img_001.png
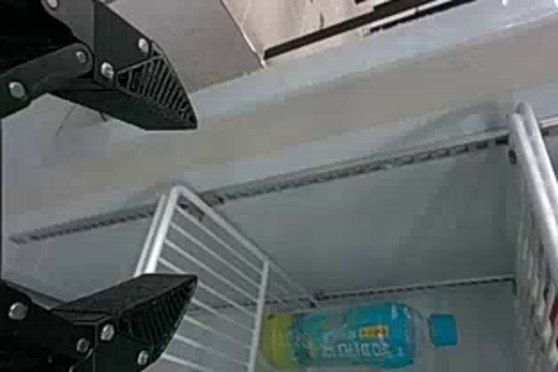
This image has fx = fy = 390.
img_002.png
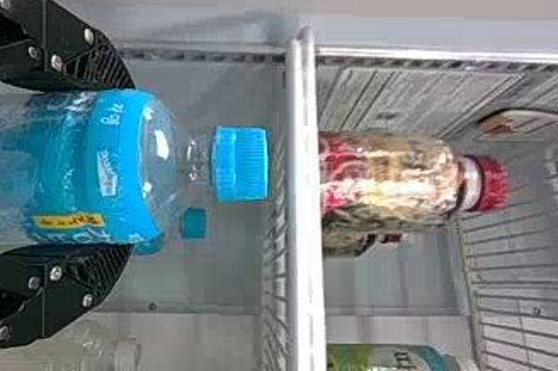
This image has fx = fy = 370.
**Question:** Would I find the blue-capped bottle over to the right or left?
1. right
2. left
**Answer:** 2

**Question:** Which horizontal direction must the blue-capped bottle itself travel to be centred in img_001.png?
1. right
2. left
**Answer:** 2

